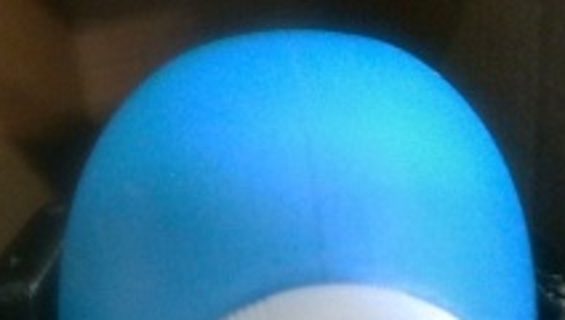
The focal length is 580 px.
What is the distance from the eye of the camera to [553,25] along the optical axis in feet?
0.290

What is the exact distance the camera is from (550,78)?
0.091 metres

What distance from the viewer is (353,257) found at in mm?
74

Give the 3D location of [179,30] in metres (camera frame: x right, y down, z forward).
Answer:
(-0.038, -0.047, 0.215)

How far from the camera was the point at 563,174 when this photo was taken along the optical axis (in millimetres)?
89

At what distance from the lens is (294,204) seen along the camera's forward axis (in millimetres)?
74

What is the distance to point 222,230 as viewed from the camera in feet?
0.241

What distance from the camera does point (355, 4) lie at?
0.184 metres

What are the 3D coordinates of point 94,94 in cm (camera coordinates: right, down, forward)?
(-7.0, -2.4, 21.2)

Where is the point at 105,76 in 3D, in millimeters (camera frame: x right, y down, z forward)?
(-66, -31, 213)

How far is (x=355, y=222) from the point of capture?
2.96 inches

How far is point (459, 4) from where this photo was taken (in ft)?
0.381
